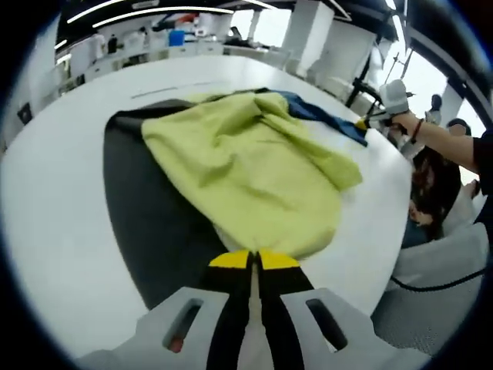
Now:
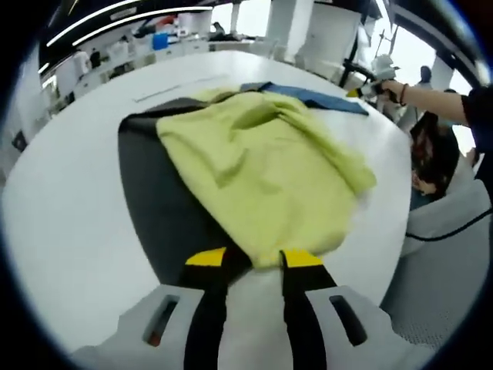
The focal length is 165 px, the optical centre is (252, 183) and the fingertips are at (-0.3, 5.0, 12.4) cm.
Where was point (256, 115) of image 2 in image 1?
[244, 115]
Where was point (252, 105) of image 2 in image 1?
[241, 104]
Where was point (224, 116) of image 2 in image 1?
[213, 116]
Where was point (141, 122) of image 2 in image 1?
[128, 122]
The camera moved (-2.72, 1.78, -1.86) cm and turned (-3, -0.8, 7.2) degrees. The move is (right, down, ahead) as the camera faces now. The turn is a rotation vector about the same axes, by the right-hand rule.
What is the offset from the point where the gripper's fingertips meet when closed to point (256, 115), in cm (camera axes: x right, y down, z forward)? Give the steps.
In image 1: (244, 115)
Lens distortion: small
Corrected for the turn = (244, 115) rotated by (3, 0.8, -7.2) degrees = (237, 106)
Parallax in x = 237 - 256 = -19 px
Pixels from centre = 237 - 252 = -15 px
Depth = (focal length * move right - pixels from centre * move ahead) / parallax = (165 * (-2.72) - (-15) * (-1.86)) / (-19) = (-448.8 - 27.9) / (-19) = -476.7 / (-19) = 25.1 cm
Right of the camera ~ 0.6 cm
Down from the camera ~ -11.1 cm
Offset = (right, down, depth) - fingertips = (0.6, -11.1, 25.1) - (-0.3, 5.0, 12.4) = (0.9, -16.1, 12.7) cm
Is that point where the fingertips would close? no
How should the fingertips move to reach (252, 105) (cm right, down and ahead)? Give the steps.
In image 1: (241, 104)
Lens distortion: small
Corrected for the turn = (241, 104) rotated by (3, 0.8, -7.2) degrees = (232, 95)
Parallax in x = 232 - 252 = -20 px
Pixels from centre = 232 - 252 = -20 px
Depth = (focal length * move right - pixels from centre * move ahead) / parallax = (165 * (-2.72) - (-20) * (-1.86)) / (-20) = (-448.8 - 37.2) / (-20) = -486 / (-20) = 24.3 cm
Right of the camera ~ -0.1 cm
Down from the camera ~ -12.6 cm
Offset = (right, down, depth) - fingertips = (-0.1, -12.6, 24.3) - (-0.3, 5.0, 12.4) = (0.2, -17.6, 11.9) cm
Is that point where the fingertips would close? no
